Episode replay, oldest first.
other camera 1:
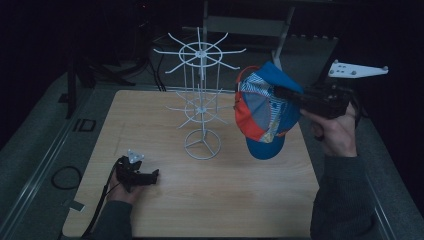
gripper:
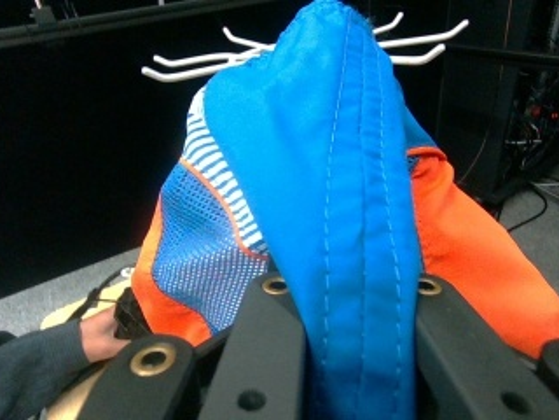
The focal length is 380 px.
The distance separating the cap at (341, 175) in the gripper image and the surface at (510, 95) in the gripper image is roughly 1.74 m.
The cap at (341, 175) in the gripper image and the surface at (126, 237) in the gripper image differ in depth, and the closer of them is the cap at (341, 175) in the gripper image.
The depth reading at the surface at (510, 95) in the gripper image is 1.49 m.
